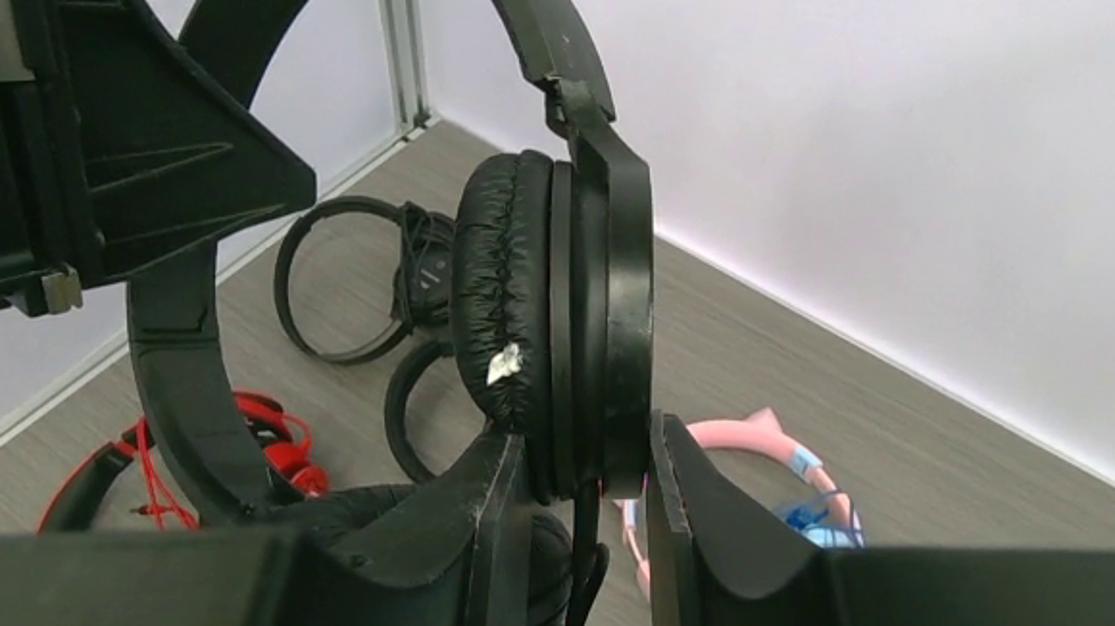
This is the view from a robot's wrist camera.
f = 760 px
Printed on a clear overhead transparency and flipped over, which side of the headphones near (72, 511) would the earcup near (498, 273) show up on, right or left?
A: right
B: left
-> B
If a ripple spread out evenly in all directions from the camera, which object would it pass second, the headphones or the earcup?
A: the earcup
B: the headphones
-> B
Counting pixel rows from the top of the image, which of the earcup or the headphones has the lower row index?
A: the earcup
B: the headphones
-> A
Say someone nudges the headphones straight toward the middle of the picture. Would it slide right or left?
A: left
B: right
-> B
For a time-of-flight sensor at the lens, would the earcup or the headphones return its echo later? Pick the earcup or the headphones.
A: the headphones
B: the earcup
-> A
